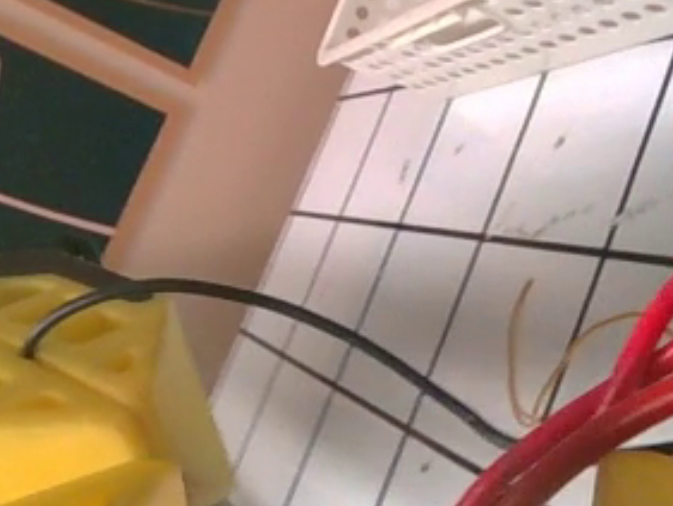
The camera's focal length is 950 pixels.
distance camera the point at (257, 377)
Approximately 68.2 cm.
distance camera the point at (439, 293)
Approximately 49.0 cm.
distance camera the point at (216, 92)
Approximately 81.0 cm.
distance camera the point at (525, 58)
Approximately 46.3 cm.
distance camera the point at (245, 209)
Approximately 82.3 cm.
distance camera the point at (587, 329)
Approximately 37.1 cm.
